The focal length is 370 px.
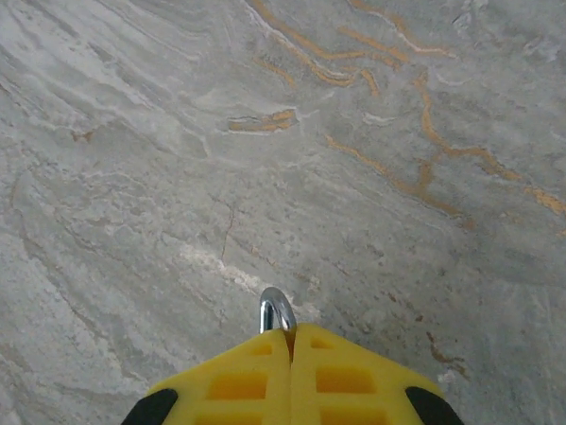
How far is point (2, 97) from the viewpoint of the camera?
0.542 ft

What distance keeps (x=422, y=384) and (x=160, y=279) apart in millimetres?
105

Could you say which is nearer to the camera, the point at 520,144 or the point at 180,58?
the point at 520,144

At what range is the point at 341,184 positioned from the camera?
0.366ft

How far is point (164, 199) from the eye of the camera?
0.137 meters

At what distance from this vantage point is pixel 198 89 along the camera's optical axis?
12.7 cm

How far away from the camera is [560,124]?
0.089 meters

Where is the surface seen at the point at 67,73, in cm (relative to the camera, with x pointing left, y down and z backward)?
(8.8, -5.7, -14.9)

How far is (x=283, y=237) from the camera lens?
12.1cm

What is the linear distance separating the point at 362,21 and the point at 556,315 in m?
0.095

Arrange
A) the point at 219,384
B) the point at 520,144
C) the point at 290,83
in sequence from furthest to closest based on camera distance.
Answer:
the point at 290,83 → the point at 520,144 → the point at 219,384

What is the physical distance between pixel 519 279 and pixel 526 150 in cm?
3.4

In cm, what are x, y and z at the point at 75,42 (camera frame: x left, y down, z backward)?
(8.3, -6.8, -14.6)

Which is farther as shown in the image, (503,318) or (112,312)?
(112,312)

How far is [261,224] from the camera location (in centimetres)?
12.3

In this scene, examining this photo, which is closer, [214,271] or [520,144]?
[520,144]

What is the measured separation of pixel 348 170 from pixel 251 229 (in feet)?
0.124

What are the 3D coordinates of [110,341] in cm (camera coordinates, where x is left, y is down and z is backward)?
(7.3, 5.4, -15.5)

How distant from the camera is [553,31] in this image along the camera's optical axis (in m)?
0.088

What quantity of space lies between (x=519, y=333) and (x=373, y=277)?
4.0 cm

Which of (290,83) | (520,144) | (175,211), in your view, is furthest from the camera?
(175,211)

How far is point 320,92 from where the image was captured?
0.364 ft

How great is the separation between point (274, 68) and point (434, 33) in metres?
0.047
